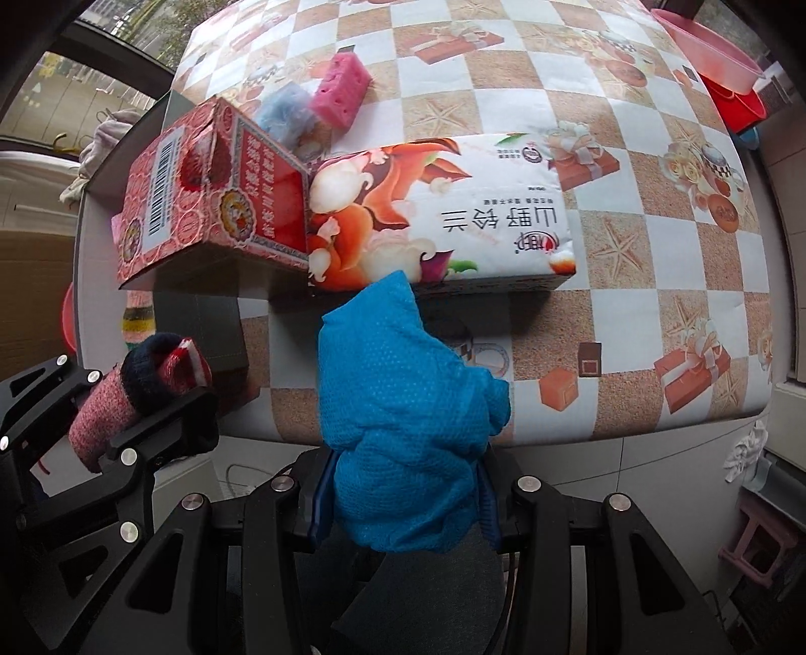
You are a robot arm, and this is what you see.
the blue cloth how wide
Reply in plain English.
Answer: The breadth of the blue cloth is about 5.2 cm.
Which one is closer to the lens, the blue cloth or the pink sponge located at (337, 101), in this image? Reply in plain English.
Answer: The nearer to the camera, of the blue cloth and the pink sponge located at (337, 101), is the blue cloth.
